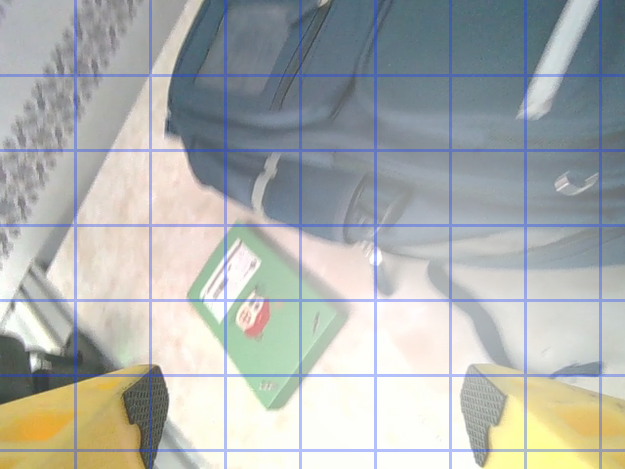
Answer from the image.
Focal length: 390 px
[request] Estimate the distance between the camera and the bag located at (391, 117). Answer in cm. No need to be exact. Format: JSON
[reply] {"answer_cm": 22}
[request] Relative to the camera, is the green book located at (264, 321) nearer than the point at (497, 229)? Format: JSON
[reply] {"answer": false}
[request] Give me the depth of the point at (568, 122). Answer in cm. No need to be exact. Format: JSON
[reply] {"answer_cm": 17}
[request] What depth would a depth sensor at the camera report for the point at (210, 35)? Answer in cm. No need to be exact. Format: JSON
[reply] {"answer_cm": 35}
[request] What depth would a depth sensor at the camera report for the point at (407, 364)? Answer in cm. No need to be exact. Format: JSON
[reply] {"answer_cm": 26}
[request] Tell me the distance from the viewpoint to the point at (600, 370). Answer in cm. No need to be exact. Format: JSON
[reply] {"answer_cm": 20}
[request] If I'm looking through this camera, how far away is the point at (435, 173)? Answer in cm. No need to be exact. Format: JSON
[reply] {"answer_cm": 21}
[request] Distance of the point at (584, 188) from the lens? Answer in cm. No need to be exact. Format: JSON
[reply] {"answer_cm": 18}
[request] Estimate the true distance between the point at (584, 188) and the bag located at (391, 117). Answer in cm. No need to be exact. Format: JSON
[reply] {"answer_cm": 10}
